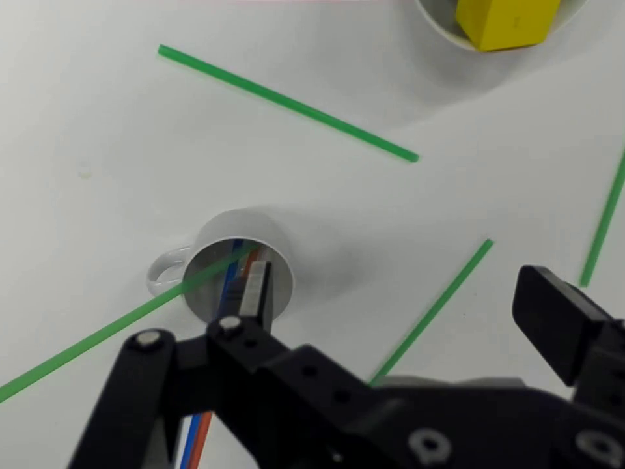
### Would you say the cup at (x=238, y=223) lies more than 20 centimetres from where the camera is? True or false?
True.

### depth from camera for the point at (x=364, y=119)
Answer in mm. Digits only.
416

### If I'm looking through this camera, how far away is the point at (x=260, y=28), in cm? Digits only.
37.6

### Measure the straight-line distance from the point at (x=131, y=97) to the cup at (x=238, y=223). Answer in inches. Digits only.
5.7

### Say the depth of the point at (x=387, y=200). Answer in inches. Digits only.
17.7

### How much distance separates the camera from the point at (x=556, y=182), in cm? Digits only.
46.7

